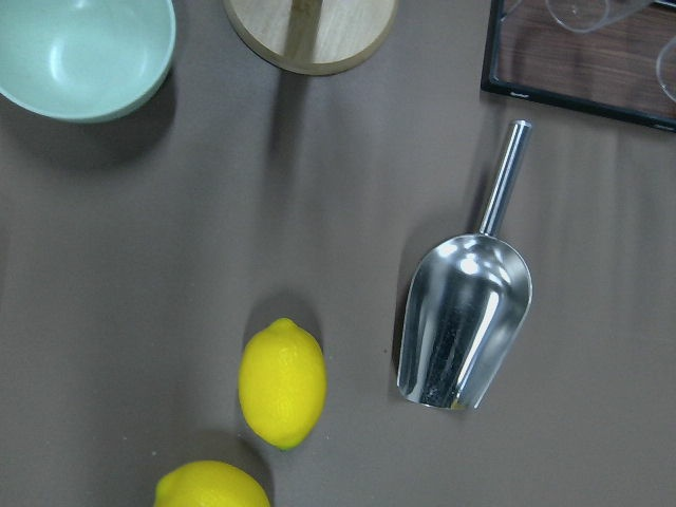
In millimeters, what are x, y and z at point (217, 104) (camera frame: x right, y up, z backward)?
(-100, 121, -400)

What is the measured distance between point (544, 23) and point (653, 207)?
19.8 centimetres

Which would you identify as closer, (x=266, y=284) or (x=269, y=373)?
(x=269, y=373)

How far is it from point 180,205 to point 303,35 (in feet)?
0.569

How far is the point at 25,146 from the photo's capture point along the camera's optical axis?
1.232 feet

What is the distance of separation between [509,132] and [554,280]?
0.466 ft

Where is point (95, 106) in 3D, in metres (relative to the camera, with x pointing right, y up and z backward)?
(-0.187, 0.112, -0.375)

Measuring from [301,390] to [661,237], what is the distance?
0.364m

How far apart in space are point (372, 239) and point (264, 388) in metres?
0.152

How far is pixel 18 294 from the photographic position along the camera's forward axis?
1.204ft

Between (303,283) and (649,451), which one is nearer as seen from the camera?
(303,283)

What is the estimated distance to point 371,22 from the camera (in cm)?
41.4

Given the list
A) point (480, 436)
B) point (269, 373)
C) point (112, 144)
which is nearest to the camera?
point (269, 373)

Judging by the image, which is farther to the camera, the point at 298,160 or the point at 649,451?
the point at 649,451

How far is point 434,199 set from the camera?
1.388 feet

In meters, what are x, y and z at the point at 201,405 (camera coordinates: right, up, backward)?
(-0.108, -0.120, -0.382)

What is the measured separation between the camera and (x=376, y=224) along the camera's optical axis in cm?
41.4

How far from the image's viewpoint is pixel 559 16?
0.445 m

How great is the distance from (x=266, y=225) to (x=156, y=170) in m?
0.097

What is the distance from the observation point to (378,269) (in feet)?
1.349

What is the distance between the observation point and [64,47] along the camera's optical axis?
37.6 cm

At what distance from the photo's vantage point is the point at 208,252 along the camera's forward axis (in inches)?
15.39

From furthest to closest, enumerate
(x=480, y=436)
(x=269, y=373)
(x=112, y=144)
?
(x=480, y=436) > (x=112, y=144) > (x=269, y=373)
